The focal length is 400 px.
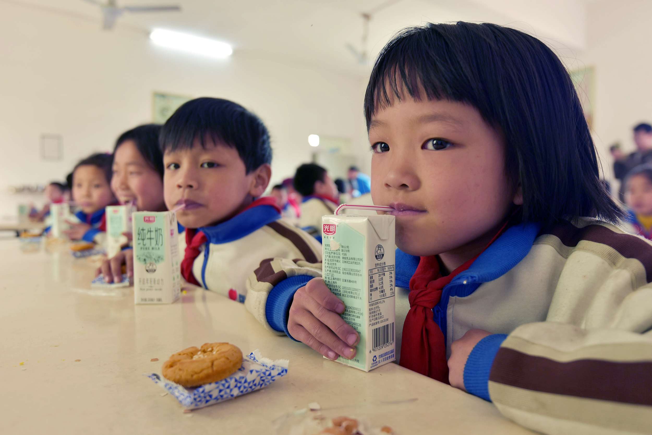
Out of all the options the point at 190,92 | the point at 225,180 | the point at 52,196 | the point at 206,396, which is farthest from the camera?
the point at 190,92

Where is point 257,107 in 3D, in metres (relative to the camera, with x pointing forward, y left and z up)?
(7.26, 1.24, 1.97)

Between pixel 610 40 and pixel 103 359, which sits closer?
pixel 103 359

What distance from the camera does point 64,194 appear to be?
4488 mm

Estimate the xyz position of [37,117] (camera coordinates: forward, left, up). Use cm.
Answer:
(524, 374, 129)

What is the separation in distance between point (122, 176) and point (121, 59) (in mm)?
5081

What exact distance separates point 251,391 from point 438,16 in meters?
5.95

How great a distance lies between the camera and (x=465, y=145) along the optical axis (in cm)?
58

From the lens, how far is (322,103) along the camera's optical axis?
809 cm

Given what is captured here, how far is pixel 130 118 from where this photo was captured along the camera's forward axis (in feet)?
19.3

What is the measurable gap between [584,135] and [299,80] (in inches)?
300

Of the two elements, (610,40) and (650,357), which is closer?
(650,357)

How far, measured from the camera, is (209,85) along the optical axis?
6758 millimetres

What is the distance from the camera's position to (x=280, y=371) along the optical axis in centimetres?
47

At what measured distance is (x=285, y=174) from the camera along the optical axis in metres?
7.54

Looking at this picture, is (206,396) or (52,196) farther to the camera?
(52,196)

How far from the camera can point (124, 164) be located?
1702 millimetres

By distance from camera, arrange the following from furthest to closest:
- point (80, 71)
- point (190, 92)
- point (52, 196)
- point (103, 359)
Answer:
point (190, 92), point (80, 71), point (52, 196), point (103, 359)

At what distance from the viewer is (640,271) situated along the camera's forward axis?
1.53 feet

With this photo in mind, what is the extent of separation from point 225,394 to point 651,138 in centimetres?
643

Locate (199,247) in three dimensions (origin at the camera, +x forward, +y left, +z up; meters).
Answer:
(1.34, 0.42, -0.10)

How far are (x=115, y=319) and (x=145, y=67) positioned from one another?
6285 mm

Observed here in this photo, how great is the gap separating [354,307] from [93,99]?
6326 millimetres
